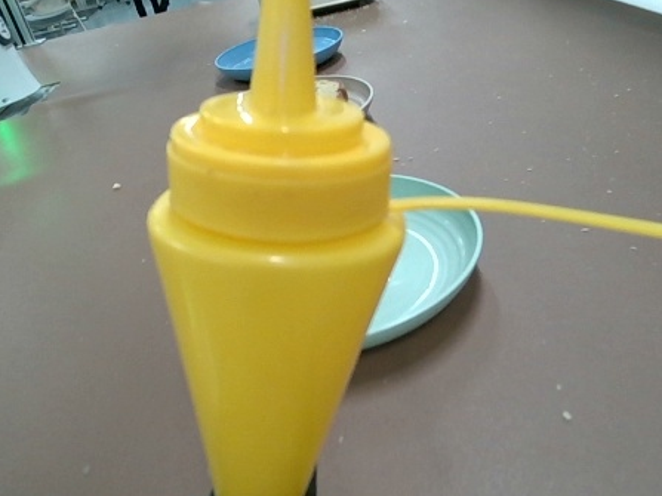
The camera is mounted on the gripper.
Euclidean distance pixel (55,489) to the mint green plate @ (436,262) - 25.4 centimeters
lens-to-pixel (630,45) distance - 68.5 centimeters
yellow squeeze bottle pixel - (279,258)
